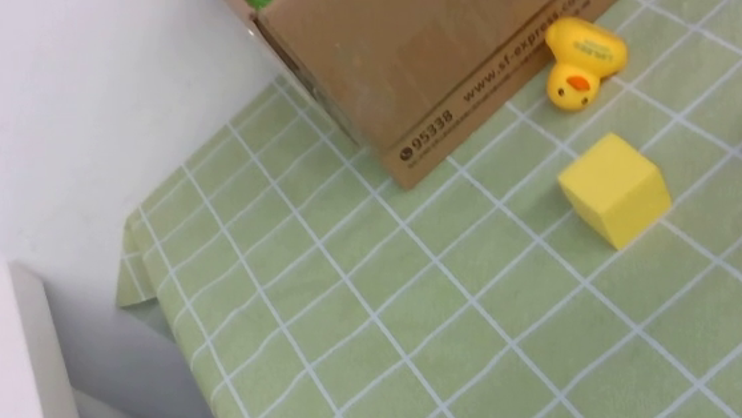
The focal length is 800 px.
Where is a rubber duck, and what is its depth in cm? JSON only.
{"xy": [591, 53], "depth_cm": 44.9}
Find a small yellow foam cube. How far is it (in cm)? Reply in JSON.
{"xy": [613, 187], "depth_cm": 39.2}
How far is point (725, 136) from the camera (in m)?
0.420
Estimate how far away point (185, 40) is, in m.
0.610
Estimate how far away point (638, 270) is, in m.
0.406
